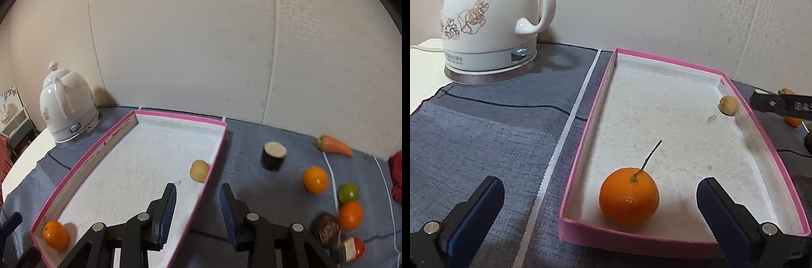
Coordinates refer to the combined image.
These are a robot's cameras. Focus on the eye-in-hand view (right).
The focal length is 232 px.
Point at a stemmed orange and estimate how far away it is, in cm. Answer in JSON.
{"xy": [628, 201], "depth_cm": 12.9}
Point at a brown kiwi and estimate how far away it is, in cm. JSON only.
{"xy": [728, 105], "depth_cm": 27.4}
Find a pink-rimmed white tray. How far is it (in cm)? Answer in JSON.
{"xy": [787, 178], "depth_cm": 15.1}
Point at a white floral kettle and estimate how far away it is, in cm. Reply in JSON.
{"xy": [492, 20], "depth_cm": 24.1}
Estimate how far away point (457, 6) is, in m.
0.224
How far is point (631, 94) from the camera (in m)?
0.296
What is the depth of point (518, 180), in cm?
16.3
